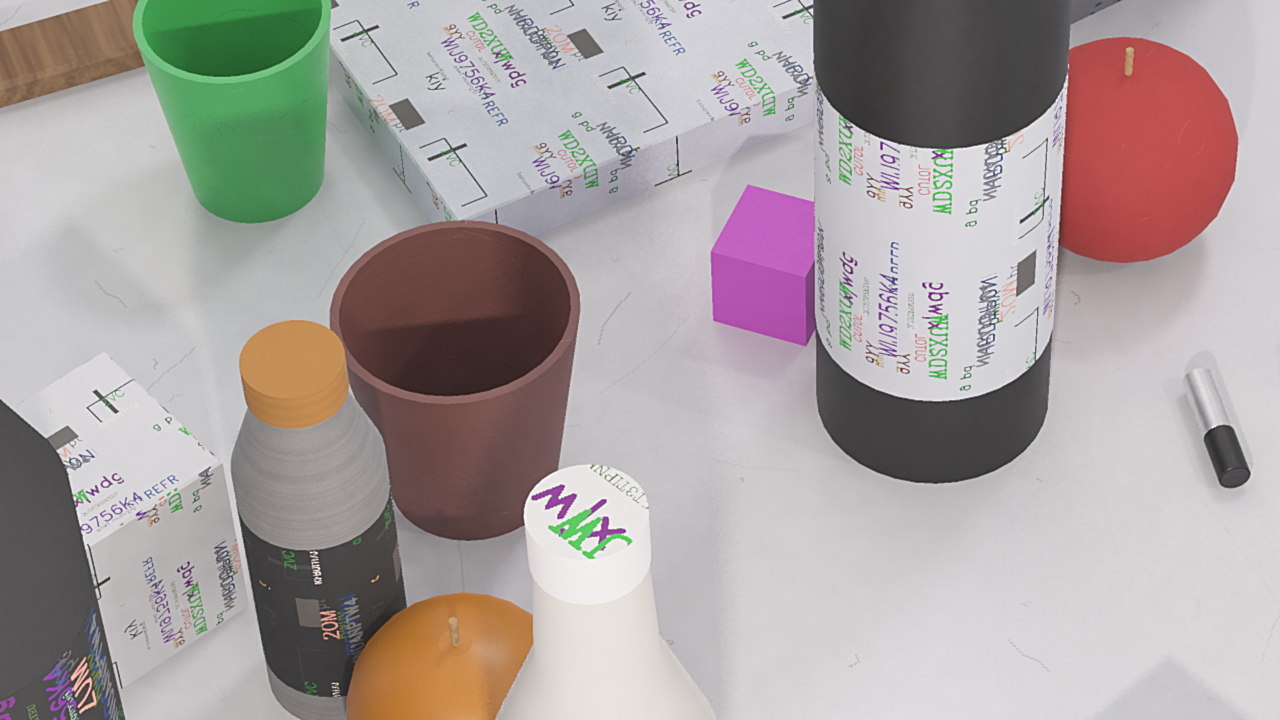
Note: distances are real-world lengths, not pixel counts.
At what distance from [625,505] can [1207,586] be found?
0.328 metres

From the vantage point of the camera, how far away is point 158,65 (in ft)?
4.100

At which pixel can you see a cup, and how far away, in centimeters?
(461, 342), 121.8 centimeters

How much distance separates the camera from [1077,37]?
1352 millimetres

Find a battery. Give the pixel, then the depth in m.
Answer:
[1216,428], 1.210 m

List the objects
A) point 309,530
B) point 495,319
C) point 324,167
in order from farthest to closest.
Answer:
point 324,167
point 495,319
point 309,530

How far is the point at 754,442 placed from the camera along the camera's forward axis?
1.228 metres

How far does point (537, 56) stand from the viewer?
1.325 metres

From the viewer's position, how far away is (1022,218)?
1.135 m

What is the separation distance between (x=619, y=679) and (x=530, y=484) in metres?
0.263

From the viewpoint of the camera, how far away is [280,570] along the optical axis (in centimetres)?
110.4

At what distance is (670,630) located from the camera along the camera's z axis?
1177 millimetres

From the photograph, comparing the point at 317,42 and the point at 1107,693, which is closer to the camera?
the point at 1107,693

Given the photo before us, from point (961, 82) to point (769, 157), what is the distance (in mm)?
239

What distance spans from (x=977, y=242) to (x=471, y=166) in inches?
8.84

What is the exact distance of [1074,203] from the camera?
4.053ft

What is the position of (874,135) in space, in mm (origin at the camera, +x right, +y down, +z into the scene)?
(69, -66, 1107)

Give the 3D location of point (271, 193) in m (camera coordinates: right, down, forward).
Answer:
(-0.126, -0.057, 1.293)

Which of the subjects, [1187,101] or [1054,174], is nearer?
[1054,174]
